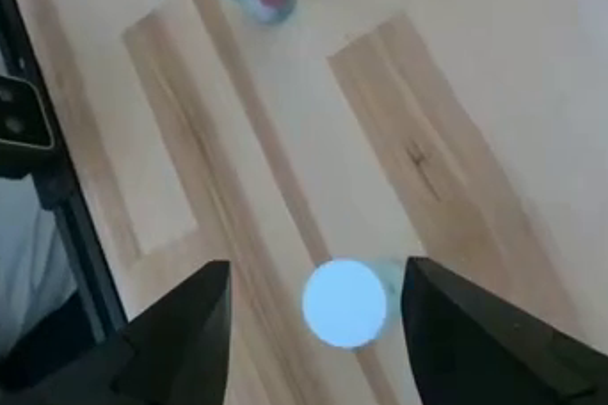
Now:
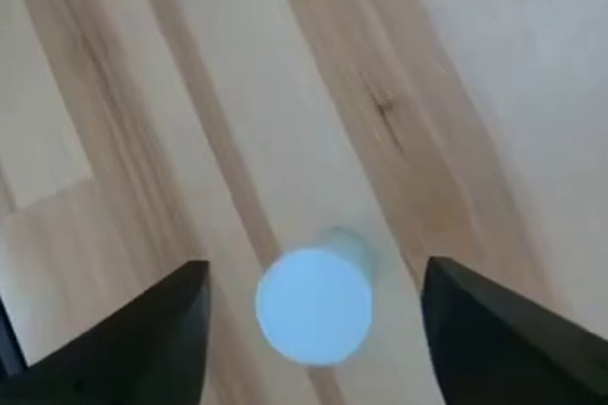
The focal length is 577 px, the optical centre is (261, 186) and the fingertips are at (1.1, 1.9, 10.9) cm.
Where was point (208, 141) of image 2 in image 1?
[281, 192]
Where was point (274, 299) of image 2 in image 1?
[314, 301]
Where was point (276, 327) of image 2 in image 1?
[317, 320]
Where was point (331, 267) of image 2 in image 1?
[358, 274]
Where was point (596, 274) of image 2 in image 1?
out of view
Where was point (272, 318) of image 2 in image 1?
[314, 313]
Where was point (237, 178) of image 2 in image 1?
[305, 221]
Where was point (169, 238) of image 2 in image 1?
[254, 271]
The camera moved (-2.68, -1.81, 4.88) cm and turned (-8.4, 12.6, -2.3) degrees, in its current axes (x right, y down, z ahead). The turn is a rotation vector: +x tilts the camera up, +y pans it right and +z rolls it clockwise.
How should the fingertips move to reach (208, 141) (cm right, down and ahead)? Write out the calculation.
In image 1: (281, 192)
Lens distortion: small
Without the rotation = (281, 192) rotated by (8.4, -12.6, 2.3) degrees = (154, 104)
Disparity in x = 154 - 208 = -54 px
Pixels from centre = 154 - 261 = -107 px
Depth = (focal length * move right - pixels from centre * move ahead) / disparity = (577 * (-2.68) - (-107) * 4.88) / (-54) = (-1546.36 - (-522.16)) / (-54) = -1024.2 / (-54) = 19.0 cm
Right of the camera = (x - centre x) * depth / focal length = (208 - 261) * 19.0 / 577 = -1.7 cm
Down from the camera = (y - centre y) * depth / focal length = (141 - 186) * 19.0 / 577 = -1.5 cm
From the fingertips = (right, down, depth) - fingertips = (-1.7, -1.5, 19.0) - (1.1, 1.9, 10.9) = (-2.8, -3.4, 8.1) cm
Would the fingertips close on that exact spot? no
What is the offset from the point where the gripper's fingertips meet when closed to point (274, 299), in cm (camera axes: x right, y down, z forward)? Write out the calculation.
In image 1: (314, 301)
Lens distortion: small
Without the rotation = (314, 301) rotated by (8.4, -12.6, 2.3) degrees = (184, 214)
Disparity in x = 184 - 274 = -90 px
Pixels from centre = 184 - 261 = -77 px
Depth = (focal length * move right - pixels from centre * move ahead) / disparity = (577 * (-2.68) - (-77) * 4.88) / (-90) = (-1546.36 - (-375.76)) / (-90) = -1170.6 / (-90) = 13.0 cm
Right of the camera = (x - centre x) * depth / focal length = (274 - 261) * 13.0 / 577 = 0.3 cm
Down from the camera = (y - centre y) * depth / focal length = (299 - 186) * 13.0 / 577 = 2.5 cm
From the fingertips = (right, down, depth) - fingertips = (0.3, 2.5, 13.0) - (1.1, 1.9, 10.9) = (-0.8, 0.6, 2.1) cm
Would the fingertips close on that exact spot? no
